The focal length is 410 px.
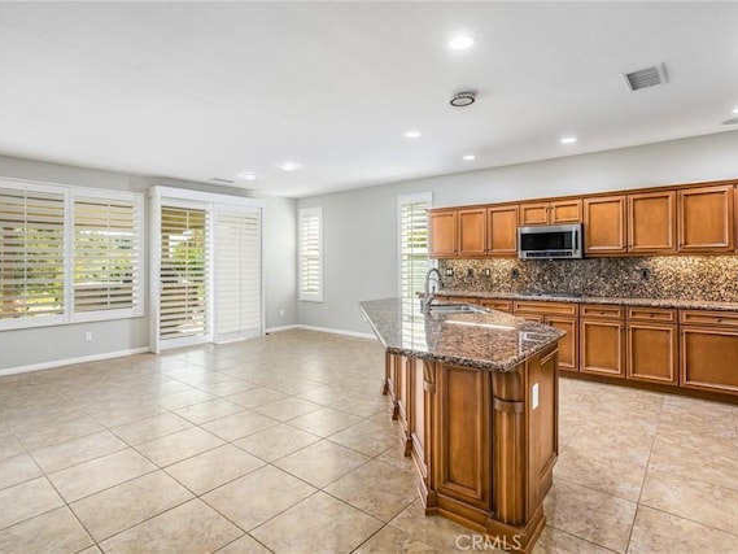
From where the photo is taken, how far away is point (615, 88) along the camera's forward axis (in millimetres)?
3197

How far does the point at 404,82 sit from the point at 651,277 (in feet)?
12.1

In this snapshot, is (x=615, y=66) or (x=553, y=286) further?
(x=553, y=286)

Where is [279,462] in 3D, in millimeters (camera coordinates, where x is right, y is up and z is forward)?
(-608, -1266, 2797)

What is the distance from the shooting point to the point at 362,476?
258 cm

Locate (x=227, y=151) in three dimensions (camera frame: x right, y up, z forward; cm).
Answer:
(-173, 154, 505)

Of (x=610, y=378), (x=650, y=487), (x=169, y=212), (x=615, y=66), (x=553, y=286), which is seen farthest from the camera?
(x=169, y=212)

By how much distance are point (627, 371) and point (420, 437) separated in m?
3.00

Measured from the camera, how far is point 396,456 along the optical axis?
2.83 metres

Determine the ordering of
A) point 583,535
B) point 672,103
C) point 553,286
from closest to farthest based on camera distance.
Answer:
1. point 583,535
2. point 672,103
3. point 553,286

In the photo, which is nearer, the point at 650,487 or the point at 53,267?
the point at 650,487

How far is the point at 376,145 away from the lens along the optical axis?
4.76m

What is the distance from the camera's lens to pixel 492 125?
4.04 meters

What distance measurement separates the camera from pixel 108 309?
5986 mm

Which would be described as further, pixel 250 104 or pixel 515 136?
pixel 515 136

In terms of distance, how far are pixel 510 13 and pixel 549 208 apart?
3209mm

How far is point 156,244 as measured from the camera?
20.7ft

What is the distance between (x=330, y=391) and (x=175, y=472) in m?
1.85

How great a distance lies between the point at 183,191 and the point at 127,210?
838 mm

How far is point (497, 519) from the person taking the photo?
1.94 metres

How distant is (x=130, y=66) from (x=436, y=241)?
168 inches

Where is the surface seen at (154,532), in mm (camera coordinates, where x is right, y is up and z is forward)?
(-1077, -1289, 2085)

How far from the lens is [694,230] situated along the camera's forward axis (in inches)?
162
